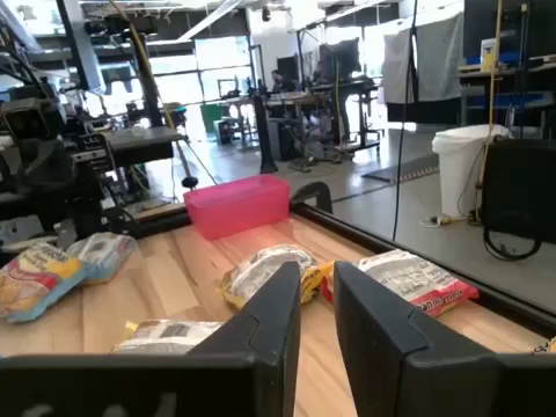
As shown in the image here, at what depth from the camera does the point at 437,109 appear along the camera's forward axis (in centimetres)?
543.0

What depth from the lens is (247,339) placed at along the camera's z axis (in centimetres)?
6.2

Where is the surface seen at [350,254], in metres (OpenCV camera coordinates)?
(0.108, 0.068, 0.556)

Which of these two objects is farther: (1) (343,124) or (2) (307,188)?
(1) (343,124)

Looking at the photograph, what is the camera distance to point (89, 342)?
43.1 centimetres

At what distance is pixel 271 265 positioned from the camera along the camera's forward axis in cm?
45.3

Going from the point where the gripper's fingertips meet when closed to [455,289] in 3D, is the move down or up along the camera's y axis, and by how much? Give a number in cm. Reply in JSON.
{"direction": "down", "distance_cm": 6.6}

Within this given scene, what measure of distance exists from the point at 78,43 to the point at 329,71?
356.2 centimetres

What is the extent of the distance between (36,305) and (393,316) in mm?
549

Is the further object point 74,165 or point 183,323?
point 74,165

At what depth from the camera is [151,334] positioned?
14.65 inches

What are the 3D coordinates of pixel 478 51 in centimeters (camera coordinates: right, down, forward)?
(136.9, -106.8, 251.2)

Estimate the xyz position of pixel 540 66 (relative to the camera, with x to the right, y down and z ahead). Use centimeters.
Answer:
(160.4, -86.7, 224.3)

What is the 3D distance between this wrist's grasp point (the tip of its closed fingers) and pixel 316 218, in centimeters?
58.7

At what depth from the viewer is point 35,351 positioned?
0.427m

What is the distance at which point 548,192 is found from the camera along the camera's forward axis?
6.982 ft

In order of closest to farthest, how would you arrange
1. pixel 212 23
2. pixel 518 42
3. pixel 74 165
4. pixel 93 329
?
pixel 93 329
pixel 74 165
pixel 518 42
pixel 212 23

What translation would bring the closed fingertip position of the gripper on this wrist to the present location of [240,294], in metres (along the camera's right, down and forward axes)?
(-0.055, 0.078, 0.316)

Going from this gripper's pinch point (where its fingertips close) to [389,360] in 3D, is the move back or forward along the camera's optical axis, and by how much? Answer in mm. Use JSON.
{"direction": "back", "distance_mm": 44}

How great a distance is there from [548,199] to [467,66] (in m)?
1.106

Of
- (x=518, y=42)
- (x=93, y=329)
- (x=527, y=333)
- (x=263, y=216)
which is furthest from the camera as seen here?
(x=518, y=42)

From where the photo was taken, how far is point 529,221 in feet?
7.343

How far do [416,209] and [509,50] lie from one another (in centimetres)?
130.4

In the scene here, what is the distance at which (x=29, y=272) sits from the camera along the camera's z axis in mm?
521

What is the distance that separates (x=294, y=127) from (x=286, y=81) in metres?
0.798

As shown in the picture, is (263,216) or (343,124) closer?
(263,216)

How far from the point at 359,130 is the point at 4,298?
507.2cm
